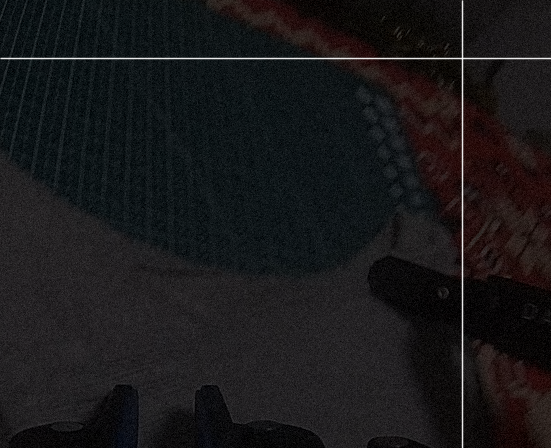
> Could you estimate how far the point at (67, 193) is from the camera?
Roughly 22 centimetres from the viewpoint.
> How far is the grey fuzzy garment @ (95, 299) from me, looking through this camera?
That's 18 centimetres.
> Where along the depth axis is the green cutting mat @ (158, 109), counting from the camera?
28 centimetres, roughly.
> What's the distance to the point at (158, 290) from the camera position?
Its depth is about 20 centimetres.
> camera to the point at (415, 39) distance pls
The depth is 166 centimetres.
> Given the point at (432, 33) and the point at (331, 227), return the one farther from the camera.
That would be the point at (432, 33).
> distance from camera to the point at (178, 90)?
29 centimetres or so.
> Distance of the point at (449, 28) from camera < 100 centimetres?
no
